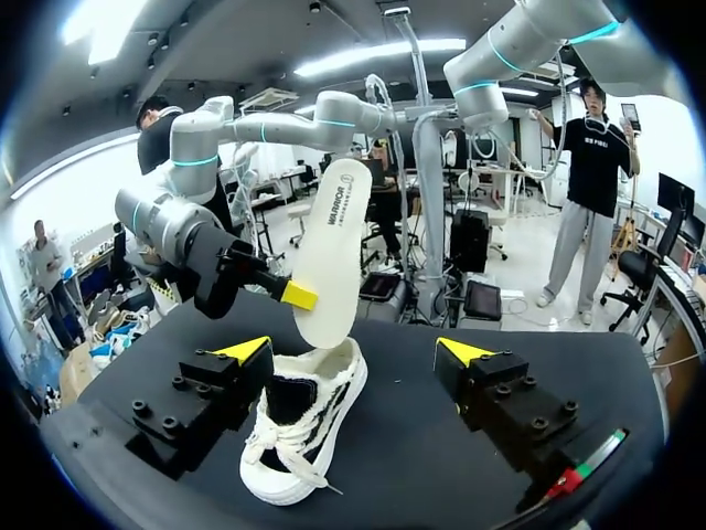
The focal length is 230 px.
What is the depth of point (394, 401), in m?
0.27
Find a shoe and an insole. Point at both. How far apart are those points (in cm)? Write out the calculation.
Shoe: at (298, 411), depth ~ 18.9 cm
Insole: at (327, 264), depth ~ 27.9 cm
Gap across the image ~ 14.4 cm
Depth gap = 27.9 - 18.9 = 9.0 cm
Total distance = sqrt(gap across the image**2 + depth gap**2) = sqrt(14.4**2 + 9.0**2) = 17.0 cm
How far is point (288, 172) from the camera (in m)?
5.39
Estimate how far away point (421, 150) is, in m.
0.85
